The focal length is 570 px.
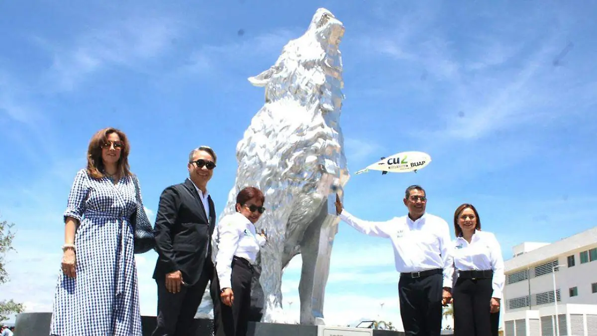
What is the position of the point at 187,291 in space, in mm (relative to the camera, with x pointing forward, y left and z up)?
(3641, 713, -794)

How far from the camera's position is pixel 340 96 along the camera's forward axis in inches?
241

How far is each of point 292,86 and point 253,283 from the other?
2453 millimetres

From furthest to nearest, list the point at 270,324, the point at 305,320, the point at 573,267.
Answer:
the point at 573,267, the point at 305,320, the point at 270,324

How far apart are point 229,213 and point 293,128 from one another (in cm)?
138

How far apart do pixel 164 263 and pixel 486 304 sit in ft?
8.03

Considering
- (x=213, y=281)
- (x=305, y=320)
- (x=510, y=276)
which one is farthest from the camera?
(x=510, y=276)

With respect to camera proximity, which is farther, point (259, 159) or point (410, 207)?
point (259, 159)

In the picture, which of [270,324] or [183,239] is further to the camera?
[270,324]

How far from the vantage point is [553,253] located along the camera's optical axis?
3809cm

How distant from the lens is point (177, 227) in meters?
3.63

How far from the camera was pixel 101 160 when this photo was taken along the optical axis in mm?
3408

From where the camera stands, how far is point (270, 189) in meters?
5.77

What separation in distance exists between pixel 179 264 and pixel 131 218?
0.43 m

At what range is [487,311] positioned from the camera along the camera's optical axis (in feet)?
14.2

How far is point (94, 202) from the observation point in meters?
3.22

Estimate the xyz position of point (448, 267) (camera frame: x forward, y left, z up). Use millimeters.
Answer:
(4457, -1182, -784)

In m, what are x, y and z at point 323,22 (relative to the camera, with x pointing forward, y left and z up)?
(6.21, -0.28, 1.60)

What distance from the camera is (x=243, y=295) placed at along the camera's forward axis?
3.81 metres

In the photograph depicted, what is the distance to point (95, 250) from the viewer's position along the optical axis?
10.3 ft

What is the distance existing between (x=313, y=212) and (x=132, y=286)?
9.12 ft

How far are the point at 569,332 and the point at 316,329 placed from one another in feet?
105

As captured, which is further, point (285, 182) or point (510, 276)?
point (510, 276)
